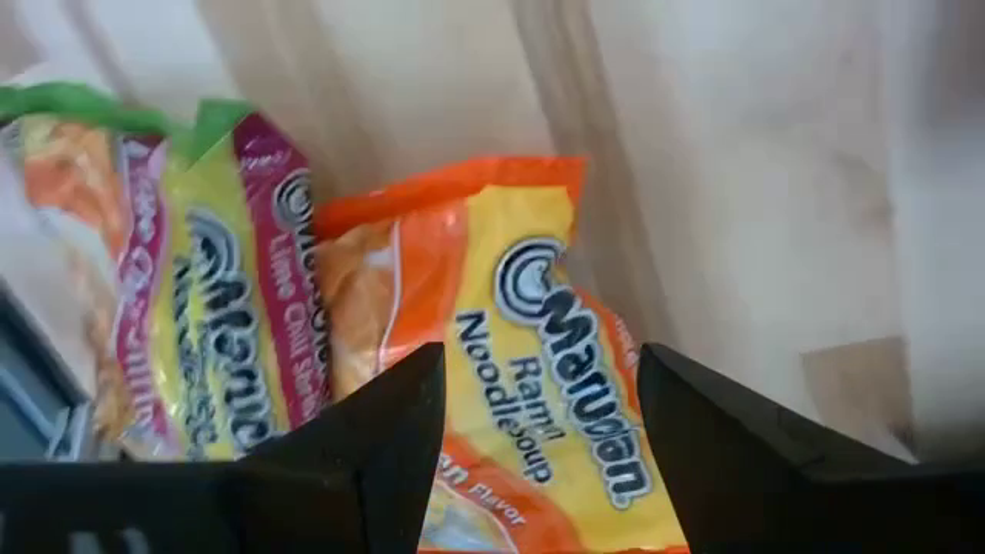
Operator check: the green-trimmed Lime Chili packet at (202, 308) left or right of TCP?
left
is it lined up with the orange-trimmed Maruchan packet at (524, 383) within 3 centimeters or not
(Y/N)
Y
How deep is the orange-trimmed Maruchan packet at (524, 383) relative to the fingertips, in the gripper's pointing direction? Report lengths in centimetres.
approximately 2.0 centimeters
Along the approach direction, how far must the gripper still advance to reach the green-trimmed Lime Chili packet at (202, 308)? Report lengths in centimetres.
approximately 2.1 centimeters
